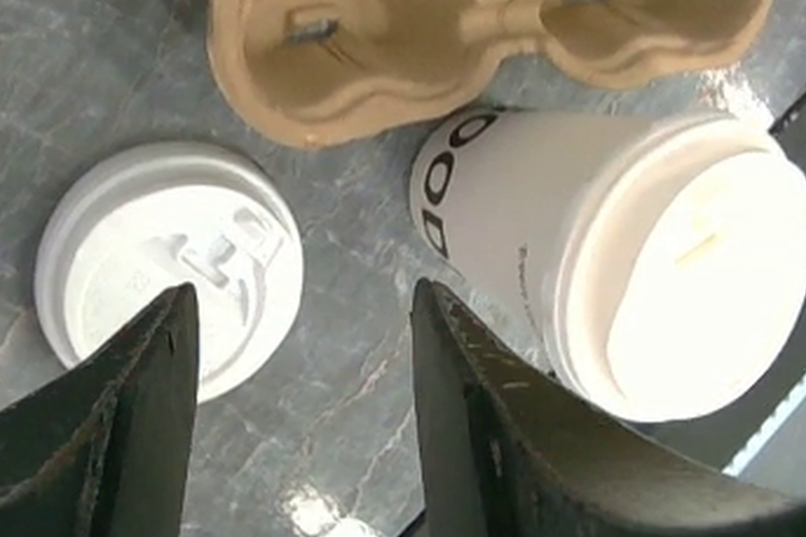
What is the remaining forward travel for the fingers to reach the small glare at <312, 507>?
About 5.2 centimetres along the axis.
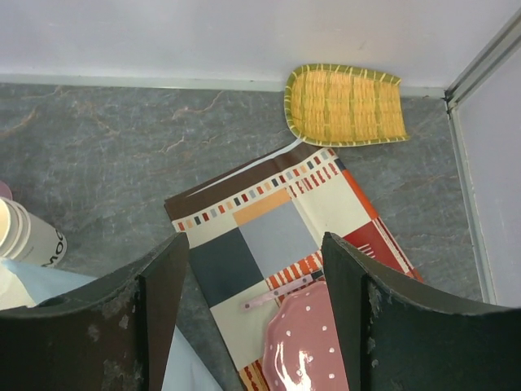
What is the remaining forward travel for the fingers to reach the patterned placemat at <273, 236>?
About 19.8 centimetres along the axis.
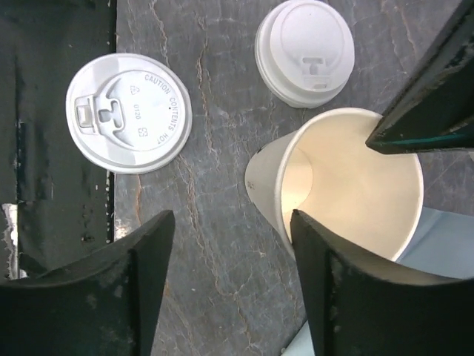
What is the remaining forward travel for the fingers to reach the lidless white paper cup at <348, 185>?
About 4.4 centimetres along the axis.
